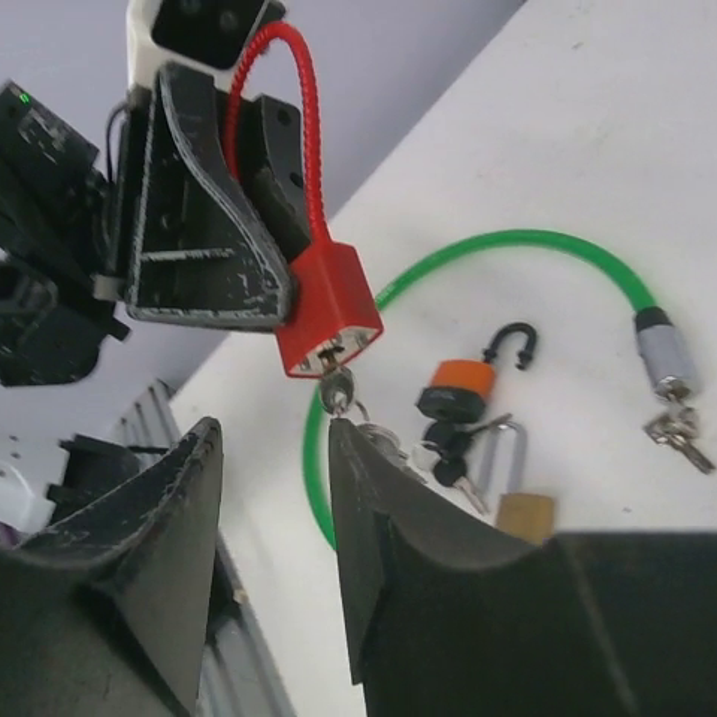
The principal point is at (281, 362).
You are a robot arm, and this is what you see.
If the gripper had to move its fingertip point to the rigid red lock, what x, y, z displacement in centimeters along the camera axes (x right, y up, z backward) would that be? (1.7, 2.9, -1.4)
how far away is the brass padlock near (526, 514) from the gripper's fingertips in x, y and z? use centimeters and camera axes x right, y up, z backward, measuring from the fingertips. (14.0, -6.8, -17.7)
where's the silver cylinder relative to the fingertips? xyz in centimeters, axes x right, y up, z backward (20.9, 1.1, -15.5)
